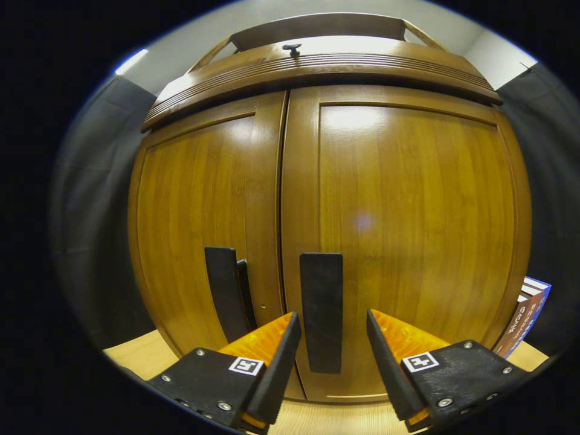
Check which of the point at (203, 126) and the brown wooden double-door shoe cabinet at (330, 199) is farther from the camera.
The point at (203, 126) lies farther out.
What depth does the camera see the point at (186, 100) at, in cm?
Close to 20.6 cm.
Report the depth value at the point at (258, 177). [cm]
18.5 cm from the camera.
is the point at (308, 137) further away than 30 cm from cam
no
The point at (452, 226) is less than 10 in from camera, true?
yes
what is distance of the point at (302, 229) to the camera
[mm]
Somewhere near 170 mm.
